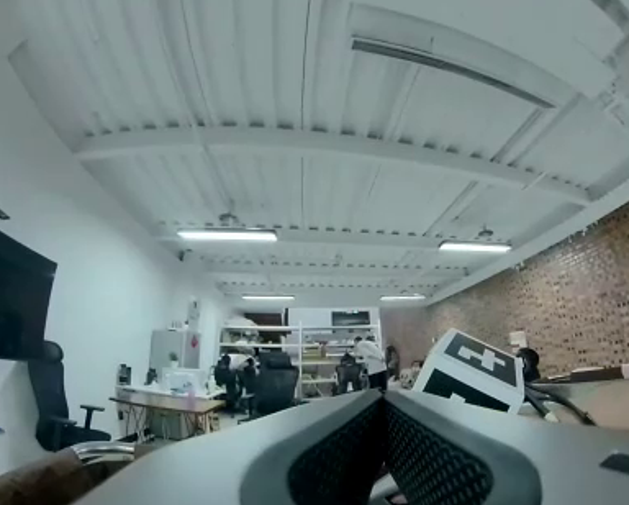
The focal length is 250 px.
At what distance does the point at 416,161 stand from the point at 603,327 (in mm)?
3729

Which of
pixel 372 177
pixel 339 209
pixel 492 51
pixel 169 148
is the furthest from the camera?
pixel 339 209

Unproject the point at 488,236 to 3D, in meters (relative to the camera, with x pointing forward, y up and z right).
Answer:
(3.524, 0.311, 2.936)

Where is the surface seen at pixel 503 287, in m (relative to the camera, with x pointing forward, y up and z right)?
(3.913, -0.684, 3.696)

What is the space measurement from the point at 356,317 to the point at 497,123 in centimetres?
442.5

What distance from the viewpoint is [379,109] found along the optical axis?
181.1 cm

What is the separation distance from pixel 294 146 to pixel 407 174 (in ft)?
4.09

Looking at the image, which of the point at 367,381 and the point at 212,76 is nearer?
the point at 212,76

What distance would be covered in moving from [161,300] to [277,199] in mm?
2521

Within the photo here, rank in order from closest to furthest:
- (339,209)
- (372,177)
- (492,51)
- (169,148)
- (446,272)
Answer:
(492,51), (169,148), (372,177), (339,209), (446,272)

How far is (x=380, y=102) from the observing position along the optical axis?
1756 millimetres

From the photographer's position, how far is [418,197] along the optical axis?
9.346ft

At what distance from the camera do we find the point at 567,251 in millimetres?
2664

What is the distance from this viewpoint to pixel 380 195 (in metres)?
2.89

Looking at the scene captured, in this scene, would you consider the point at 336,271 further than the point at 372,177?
Yes

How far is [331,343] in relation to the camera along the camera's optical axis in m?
5.06

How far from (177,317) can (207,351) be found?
1.36 m

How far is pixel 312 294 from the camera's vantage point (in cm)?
531.8

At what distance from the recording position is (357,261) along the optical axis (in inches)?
188.82

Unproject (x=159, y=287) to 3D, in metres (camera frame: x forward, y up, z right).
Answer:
(3.808, -0.511, -2.448)

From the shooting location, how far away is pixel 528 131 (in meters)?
1.63

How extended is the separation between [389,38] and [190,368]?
4417 mm

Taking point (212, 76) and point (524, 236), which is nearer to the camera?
point (212, 76)
